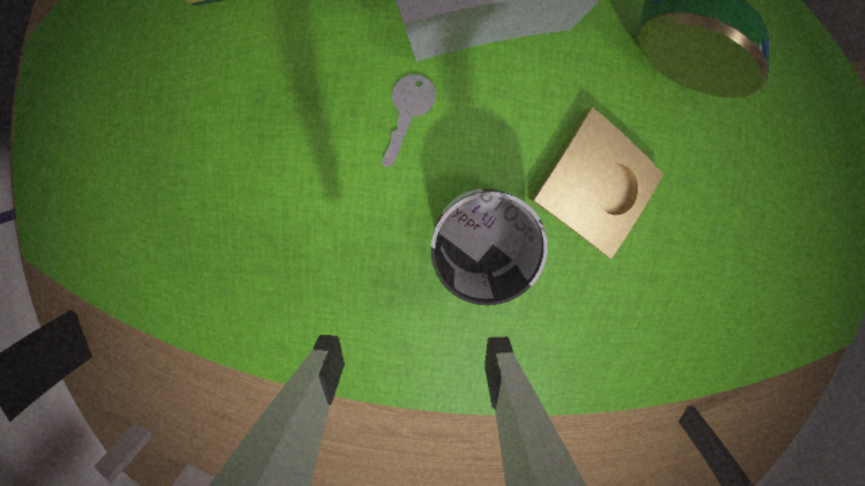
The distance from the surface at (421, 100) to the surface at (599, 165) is 11.0 cm.
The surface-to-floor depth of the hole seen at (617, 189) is 0.9 cm.
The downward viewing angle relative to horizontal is 75°.
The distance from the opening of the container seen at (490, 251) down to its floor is 3.6 cm.
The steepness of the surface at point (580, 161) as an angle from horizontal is 0°.
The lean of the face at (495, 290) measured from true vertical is 1°.
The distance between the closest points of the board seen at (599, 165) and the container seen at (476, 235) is 0.7 cm.
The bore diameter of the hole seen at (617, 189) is 3.2 cm.
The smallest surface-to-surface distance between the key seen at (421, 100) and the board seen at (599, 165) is 7.6 cm.
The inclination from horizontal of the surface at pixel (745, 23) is 9°.
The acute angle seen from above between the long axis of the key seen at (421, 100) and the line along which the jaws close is 77°.
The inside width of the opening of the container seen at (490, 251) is 5.4 cm.
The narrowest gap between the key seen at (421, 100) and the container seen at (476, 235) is 4.0 cm.
